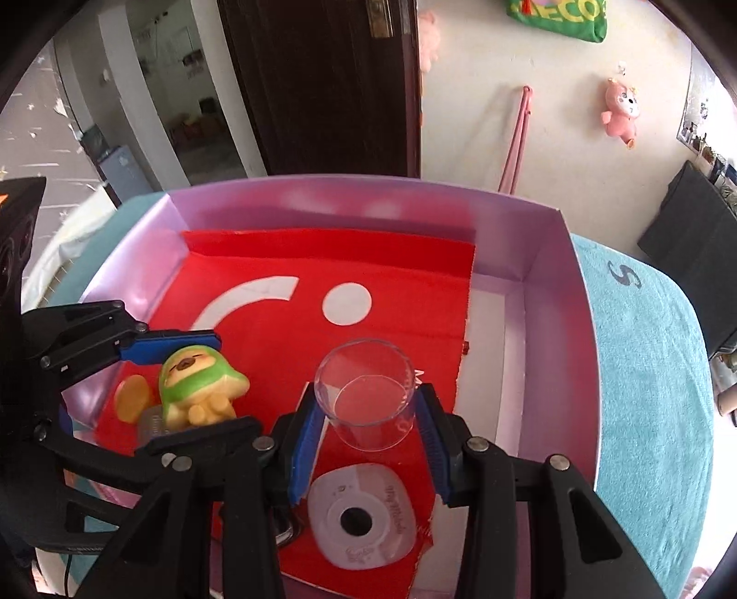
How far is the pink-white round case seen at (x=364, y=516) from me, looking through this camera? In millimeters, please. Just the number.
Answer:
96
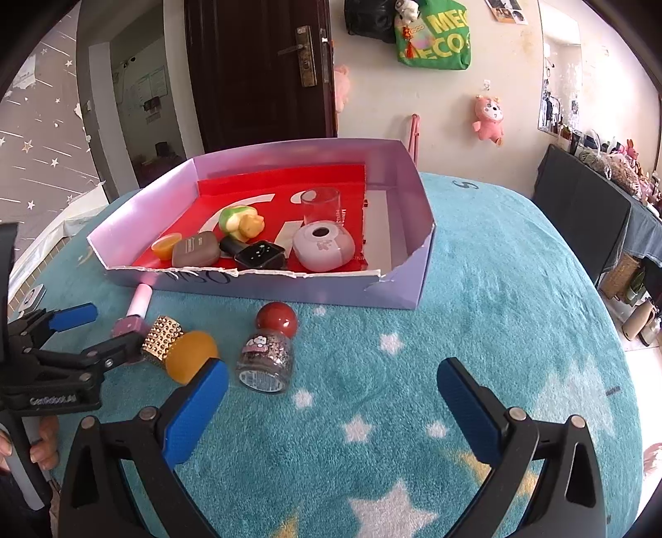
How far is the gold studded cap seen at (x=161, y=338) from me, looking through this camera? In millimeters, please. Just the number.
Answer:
140
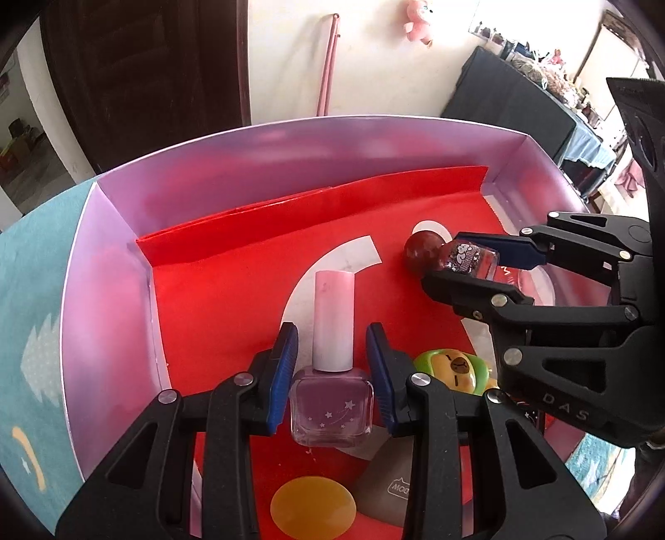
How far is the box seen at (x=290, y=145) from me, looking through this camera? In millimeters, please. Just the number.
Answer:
115
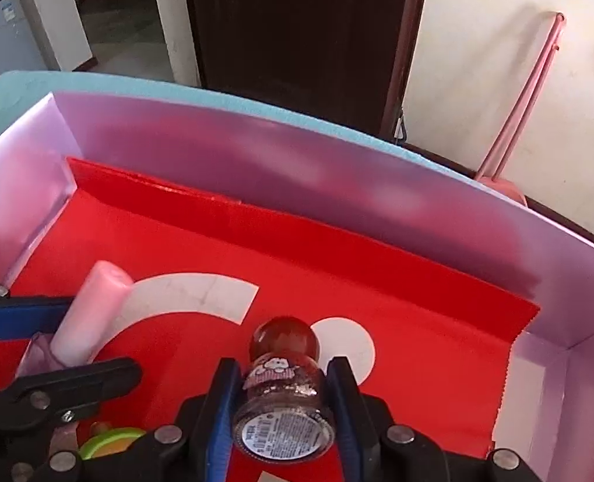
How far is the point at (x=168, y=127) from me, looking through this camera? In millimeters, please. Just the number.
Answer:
145
